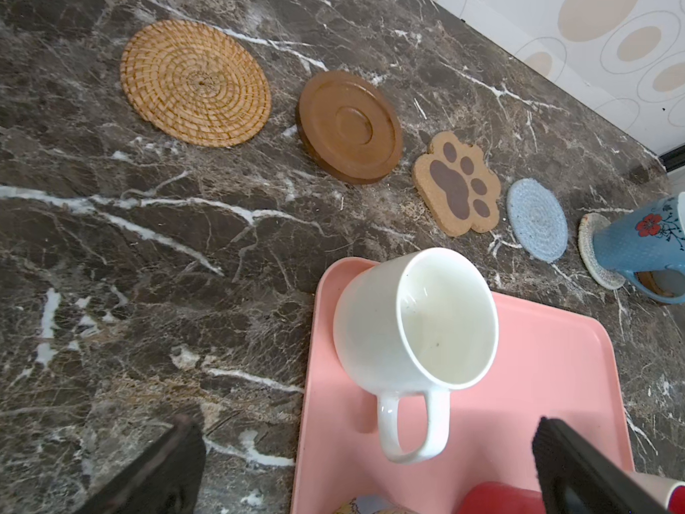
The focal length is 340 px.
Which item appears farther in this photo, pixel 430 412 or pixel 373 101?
pixel 373 101

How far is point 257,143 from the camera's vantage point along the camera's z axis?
285 mm

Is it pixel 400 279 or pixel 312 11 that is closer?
pixel 400 279

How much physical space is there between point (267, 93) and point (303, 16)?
0.110 m

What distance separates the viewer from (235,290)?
0.809 feet

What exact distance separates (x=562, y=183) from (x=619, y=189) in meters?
0.168

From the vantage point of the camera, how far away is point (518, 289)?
367mm

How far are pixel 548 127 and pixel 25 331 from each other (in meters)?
0.613

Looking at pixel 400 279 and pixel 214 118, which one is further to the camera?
pixel 214 118

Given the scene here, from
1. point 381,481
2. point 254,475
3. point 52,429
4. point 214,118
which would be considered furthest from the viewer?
point 214,118

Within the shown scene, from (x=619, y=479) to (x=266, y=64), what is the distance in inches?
13.51

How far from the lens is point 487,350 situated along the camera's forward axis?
213mm

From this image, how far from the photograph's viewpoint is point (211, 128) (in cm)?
26.6

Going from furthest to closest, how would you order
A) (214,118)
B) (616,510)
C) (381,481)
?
(214,118) > (381,481) > (616,510)

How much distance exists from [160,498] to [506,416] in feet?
1.030

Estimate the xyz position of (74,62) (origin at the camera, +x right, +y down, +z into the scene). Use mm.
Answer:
(-183, -126, 246)

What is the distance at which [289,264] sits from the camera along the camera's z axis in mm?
268

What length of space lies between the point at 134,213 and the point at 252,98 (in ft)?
0.419

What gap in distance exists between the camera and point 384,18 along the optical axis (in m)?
0.398

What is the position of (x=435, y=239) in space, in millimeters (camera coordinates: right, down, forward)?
(96, -17, 337)

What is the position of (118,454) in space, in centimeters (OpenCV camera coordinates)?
(-12.3, 10.2, 19.9)

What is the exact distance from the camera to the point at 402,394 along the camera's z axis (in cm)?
22.4

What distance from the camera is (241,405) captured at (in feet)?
0.751
